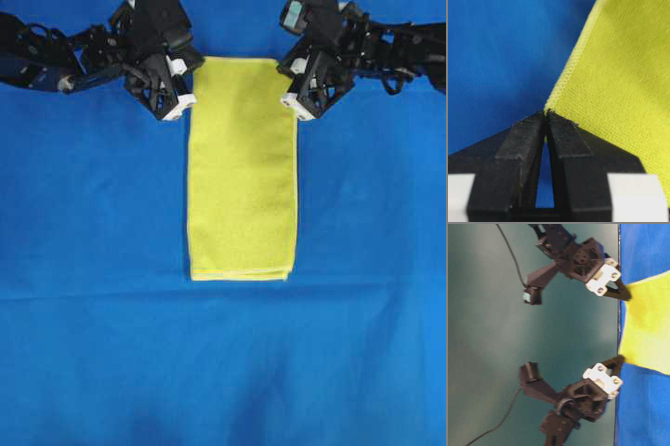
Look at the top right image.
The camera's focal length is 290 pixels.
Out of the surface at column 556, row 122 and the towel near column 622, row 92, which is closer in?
The surface at column 556, row 122
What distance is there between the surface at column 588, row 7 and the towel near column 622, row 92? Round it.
Approx. 9cm
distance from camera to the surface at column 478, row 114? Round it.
Approx. 21cm
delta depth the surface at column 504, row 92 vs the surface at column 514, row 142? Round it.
Approx. 11cm
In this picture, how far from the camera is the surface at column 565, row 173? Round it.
Approx. 8cm
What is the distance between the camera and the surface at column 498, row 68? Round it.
Approx. 22cm
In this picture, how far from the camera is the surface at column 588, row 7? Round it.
Approx. 23cm
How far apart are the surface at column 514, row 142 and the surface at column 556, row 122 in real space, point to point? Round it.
Approx. 4cm
